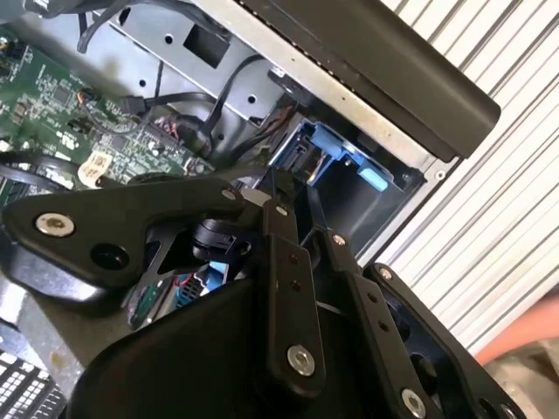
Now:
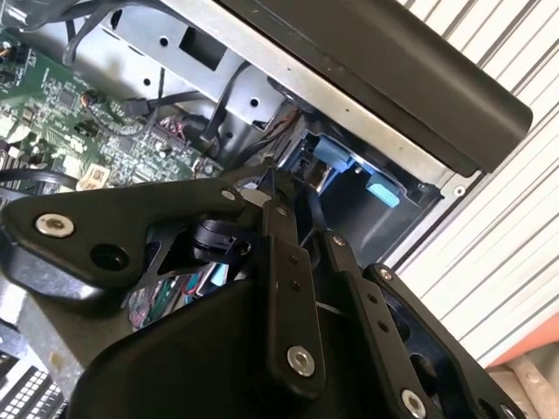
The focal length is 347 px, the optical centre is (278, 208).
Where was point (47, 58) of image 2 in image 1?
[44, 55]
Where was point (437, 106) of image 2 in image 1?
[421, 97]
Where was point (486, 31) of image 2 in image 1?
[456, 50]
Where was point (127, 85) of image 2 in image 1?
[123, 85]
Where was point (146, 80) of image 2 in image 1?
[141, 81]
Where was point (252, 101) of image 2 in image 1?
[250, 98]
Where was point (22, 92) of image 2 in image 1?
[15, 88]
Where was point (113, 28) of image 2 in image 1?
[121, 24]
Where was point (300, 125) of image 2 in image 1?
[296, 119]
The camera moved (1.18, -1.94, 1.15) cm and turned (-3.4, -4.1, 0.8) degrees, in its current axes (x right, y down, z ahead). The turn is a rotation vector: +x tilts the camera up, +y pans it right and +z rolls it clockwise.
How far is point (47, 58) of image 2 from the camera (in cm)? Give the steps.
Match in image 1: (44, 55)
Lens distortion: small
With the camera's turn undone = (44, 55) rotated by (3.4, 4.1, -0.8) degrees = (71, 40)
Shift in x = 71 − 47 = 24 px
Pixels from centre = 71 − 278 = -207 px
Depth = (focal length × move right − pixels from centre × move ahead) ÷ shift = (347 × 1.18 − (-207) × 1.15) ÷ 24 = (409.46 − (-238.05)) ÷ 24 = 647.51 ÷ 24 = 27.0 cm
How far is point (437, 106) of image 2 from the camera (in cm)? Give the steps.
Match in image 1: (421, 97)
Lens distortion: small
With the camera's turn undone = (421, 97) rotated by (3.4, 4.1, -0.8) degrees = (453, 67)
Shift in y = 67 − 106 = -39 px
Pixels from centre = 67 − 208 = -141 px
Depth = (focal length × move down − pixels from centre × move ahead) ÷ shift = (347 × (-1.94) − (-141) × 1.15) ÷ (-39) = (-673.18 − (-162.15)) ÷ (-39) = -511.03 ÷ (-39) = 13.1 cm
